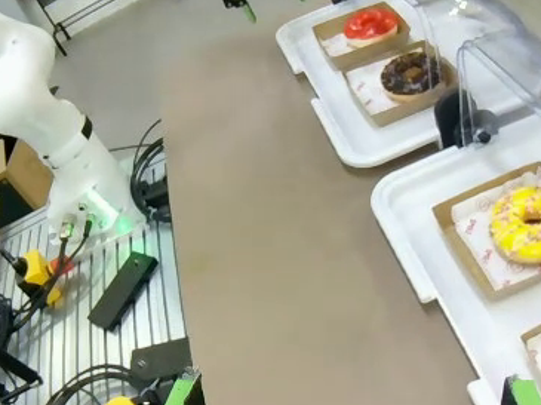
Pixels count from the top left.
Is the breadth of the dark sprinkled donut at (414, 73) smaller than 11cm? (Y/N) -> Y
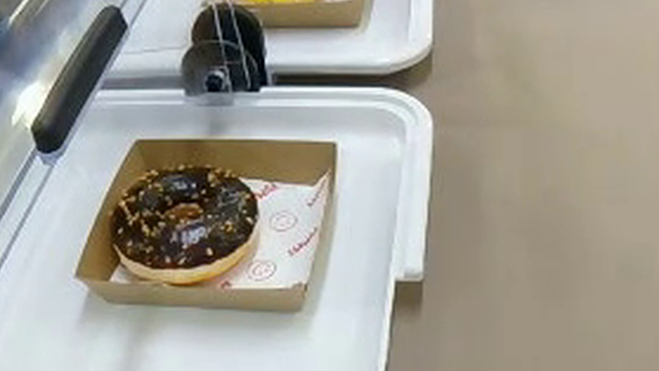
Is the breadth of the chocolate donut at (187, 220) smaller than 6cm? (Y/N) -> N
